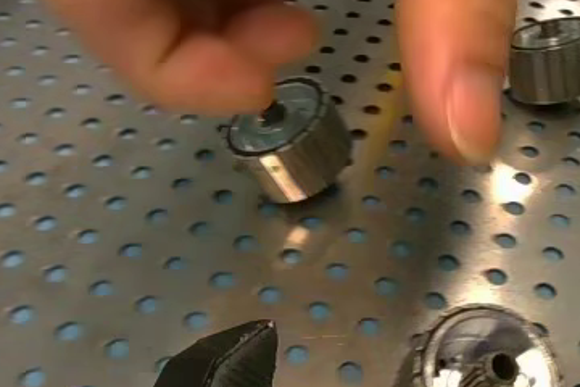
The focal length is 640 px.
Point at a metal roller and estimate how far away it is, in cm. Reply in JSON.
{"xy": [295, 145], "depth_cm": 20.1}
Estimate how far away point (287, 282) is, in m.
0.20
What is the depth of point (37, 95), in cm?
24.2
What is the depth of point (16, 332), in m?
0.18
